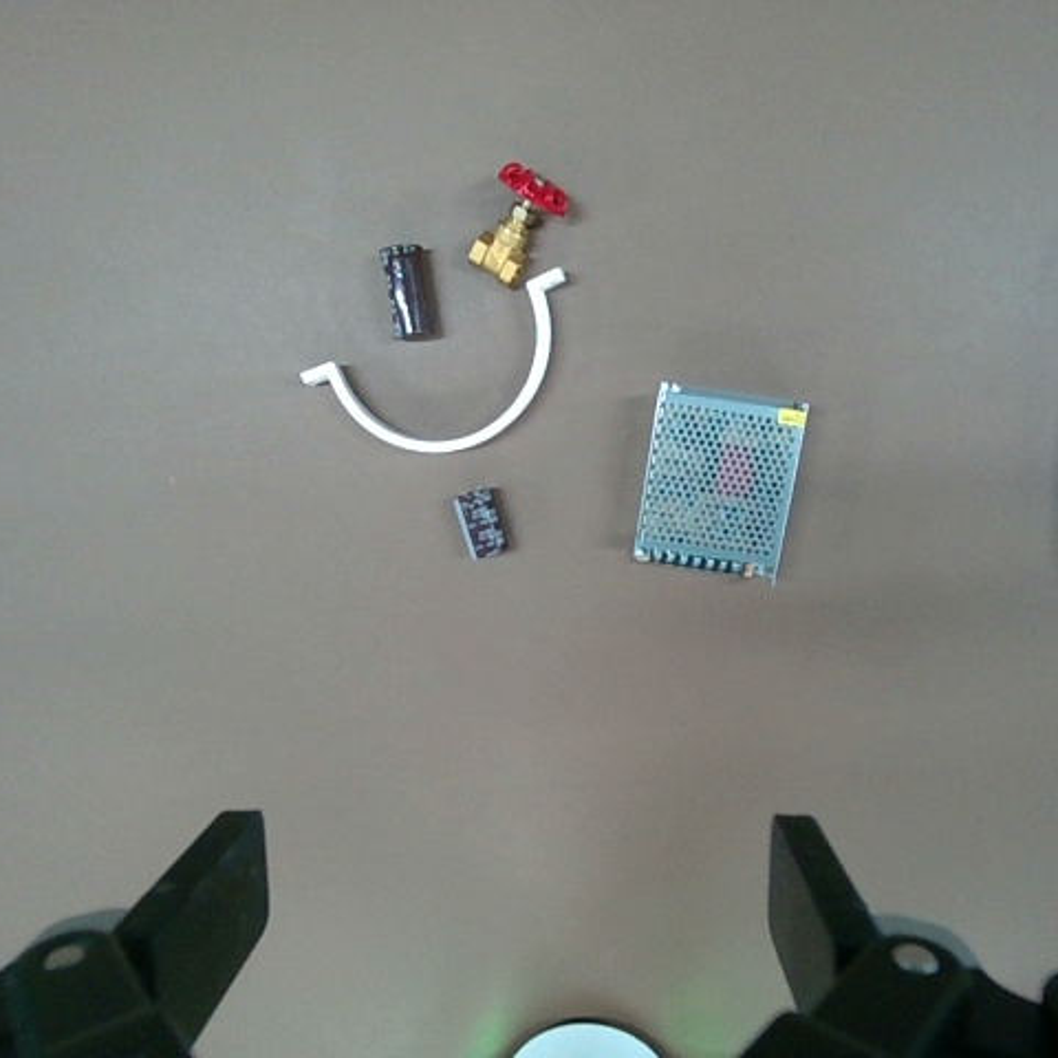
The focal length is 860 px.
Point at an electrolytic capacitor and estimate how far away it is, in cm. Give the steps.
Position in the image: (404, 263)
Opposite edges: (401, 246), (418, 339)
Span in pixels = sqrt((418 - 401)^2 + (339 - 246)^2) = 95 px
True span: about 6.3 cm
Distance from the camera = focal length * true span / span in pixels = 860 * 6.3 / 95 = 57.0 cm
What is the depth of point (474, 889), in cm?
69.8
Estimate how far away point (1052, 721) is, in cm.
65.0
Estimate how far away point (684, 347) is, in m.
0.610
